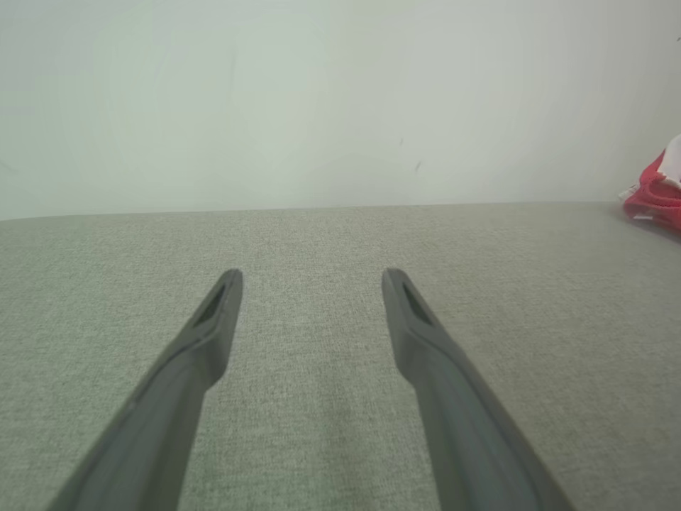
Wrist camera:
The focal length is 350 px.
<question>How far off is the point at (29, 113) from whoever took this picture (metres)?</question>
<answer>0.413</answer>
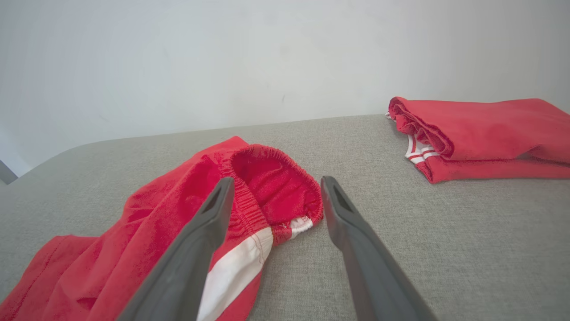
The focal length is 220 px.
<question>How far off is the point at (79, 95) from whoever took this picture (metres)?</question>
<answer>0.640</answer>
